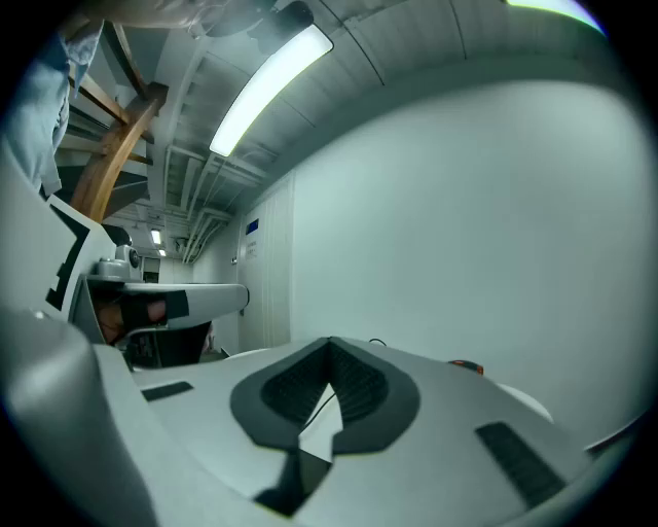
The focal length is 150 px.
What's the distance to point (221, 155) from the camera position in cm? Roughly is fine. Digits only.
109
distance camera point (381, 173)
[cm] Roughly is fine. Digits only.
71
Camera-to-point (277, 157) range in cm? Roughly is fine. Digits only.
143
